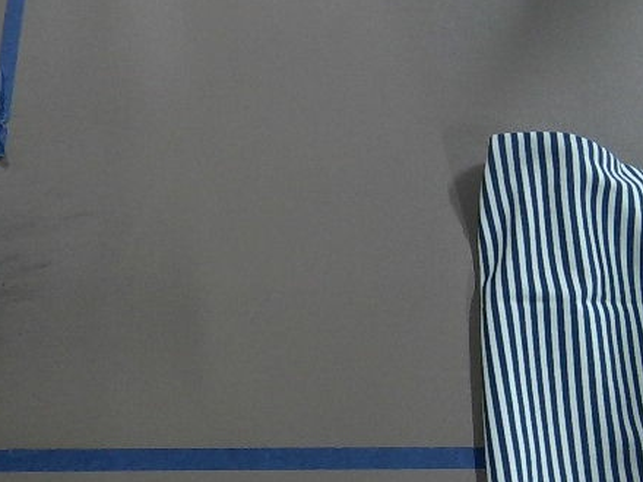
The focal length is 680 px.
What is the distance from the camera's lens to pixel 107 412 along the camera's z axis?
31.3 cm

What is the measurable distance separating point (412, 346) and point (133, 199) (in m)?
0.16

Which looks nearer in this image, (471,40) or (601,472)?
(601,472)

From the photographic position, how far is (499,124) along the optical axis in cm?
38.1

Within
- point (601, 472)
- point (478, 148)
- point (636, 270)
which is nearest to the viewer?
point (601, 472)

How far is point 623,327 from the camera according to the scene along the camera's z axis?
34.2 centimetres

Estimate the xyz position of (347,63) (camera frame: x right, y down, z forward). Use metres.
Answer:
(0.014, -0.099, 0.386)

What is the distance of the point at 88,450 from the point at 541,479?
210 mm

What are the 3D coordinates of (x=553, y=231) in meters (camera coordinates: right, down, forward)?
(0.119, -0.005, 0.353)

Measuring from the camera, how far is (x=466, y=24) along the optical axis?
0.40 meters

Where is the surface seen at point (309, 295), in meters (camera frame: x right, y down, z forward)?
(-0.006, 0.027, 0.339)

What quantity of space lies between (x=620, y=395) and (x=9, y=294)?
0.987 ft

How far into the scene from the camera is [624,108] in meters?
0.39

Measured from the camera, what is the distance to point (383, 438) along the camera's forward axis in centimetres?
31.8

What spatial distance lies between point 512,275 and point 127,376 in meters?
0.20

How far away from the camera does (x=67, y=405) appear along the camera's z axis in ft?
1.02

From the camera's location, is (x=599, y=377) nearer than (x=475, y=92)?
Yes

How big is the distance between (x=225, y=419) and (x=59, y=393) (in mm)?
79

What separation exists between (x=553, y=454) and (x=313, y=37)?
255mm

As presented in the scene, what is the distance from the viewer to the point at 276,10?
1.292ft

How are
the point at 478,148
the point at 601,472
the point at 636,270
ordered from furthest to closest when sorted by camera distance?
the point at 478,148
the point at 636,270
the point at 601,472

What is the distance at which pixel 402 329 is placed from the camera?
337mm

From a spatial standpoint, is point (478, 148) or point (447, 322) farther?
point (478, 148)
